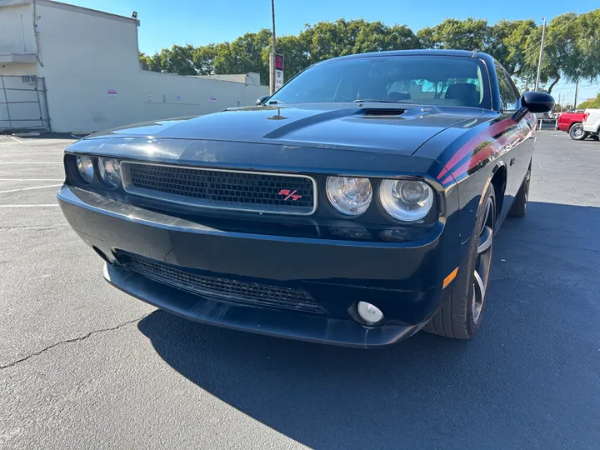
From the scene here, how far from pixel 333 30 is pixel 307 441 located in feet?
149

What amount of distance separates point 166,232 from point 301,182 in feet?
1.97

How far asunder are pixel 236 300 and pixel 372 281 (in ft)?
2.08

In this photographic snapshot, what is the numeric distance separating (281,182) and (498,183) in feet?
5.15

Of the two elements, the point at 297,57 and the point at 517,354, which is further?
the point at 297,57

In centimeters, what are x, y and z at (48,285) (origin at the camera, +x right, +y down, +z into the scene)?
(-170, 41, 297)

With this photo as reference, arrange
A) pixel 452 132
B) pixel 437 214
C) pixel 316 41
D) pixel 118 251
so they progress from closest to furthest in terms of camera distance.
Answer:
pixel 437 214, pixel 452 132, pixel 118 251, pixel 316 41

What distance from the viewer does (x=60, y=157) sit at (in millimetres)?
10562

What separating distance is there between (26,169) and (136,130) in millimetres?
7616

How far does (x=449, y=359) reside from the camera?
83.9 inches

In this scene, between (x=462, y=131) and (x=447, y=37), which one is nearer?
(x=462, y=131)

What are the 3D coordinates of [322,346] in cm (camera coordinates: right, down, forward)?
(11, 62, 226)

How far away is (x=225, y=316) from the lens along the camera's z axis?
1845 millimetres

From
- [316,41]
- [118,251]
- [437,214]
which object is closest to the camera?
[437,214]

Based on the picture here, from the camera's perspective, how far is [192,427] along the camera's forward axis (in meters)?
1.70

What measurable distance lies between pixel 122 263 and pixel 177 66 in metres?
57.5

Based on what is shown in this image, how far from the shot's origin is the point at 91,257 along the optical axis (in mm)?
3541

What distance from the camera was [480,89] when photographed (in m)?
2.90

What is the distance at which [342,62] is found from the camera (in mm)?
3598

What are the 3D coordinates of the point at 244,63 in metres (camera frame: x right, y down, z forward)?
(-6.27, -18.24, 49.53)

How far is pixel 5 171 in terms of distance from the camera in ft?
26.7

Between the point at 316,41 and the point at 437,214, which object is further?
the point at 316,41

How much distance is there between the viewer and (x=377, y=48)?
40562 millimetres
